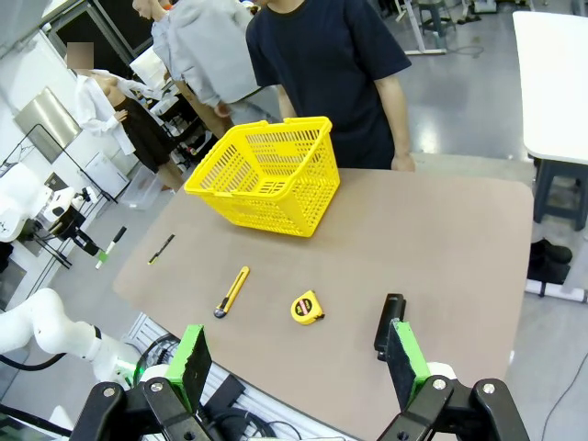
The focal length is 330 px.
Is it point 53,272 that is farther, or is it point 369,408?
point 53,272

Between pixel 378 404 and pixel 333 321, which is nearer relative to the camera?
pixel 378 404

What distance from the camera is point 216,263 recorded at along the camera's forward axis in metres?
0.89

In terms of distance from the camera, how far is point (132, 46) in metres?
3.63

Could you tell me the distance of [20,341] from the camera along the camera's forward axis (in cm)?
65.6

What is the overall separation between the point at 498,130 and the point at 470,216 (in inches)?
69.57

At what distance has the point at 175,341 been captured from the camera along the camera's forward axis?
0.97 metres

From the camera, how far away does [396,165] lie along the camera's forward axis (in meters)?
1.00

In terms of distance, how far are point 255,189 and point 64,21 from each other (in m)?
4.07

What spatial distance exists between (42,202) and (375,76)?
884 mm

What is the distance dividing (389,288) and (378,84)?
0.57 meters

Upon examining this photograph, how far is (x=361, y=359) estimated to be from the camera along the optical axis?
1.829 ft

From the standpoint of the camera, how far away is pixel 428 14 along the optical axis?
3.41m

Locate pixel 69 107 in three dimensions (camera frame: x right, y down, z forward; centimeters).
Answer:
(-275.0, -148.9, 325.1)

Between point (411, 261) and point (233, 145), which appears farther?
point (233, 145)

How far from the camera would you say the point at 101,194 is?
3.83 m

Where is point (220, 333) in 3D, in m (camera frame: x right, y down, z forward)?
(-0.168, 0.241, 0.733)
